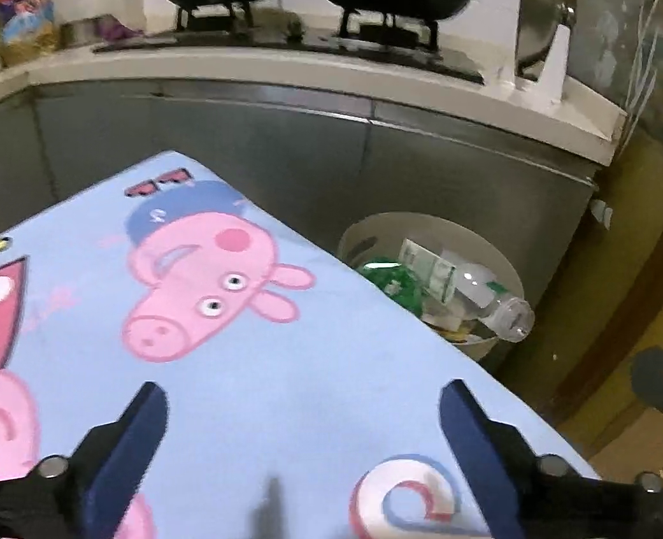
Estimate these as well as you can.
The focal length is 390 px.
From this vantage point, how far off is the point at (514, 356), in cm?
Roughly 73.4cm.

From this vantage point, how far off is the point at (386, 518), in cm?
Roughly 20.3cm.

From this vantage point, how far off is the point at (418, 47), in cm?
Roughly 69.9cm.

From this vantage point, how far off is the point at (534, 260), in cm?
Roughly 61.2cm.

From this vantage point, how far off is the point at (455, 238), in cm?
Roughly 49.1cm.

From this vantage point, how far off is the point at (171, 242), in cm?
Roughly 35.3cm.

